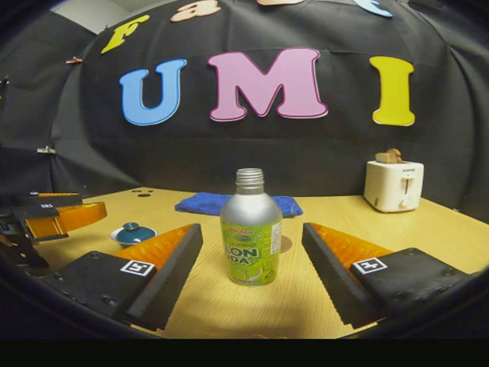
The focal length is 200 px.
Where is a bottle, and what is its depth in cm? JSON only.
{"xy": [250, 215], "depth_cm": 19.6}
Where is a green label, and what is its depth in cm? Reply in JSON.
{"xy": [250, 241], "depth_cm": 19.6}
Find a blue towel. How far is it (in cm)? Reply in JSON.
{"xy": [207, 203], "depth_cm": 52.2}
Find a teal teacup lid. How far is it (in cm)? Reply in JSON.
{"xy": [129, 235], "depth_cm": 26.7}
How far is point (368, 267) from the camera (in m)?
0.07
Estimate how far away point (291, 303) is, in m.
0.18
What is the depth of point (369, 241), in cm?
29.8
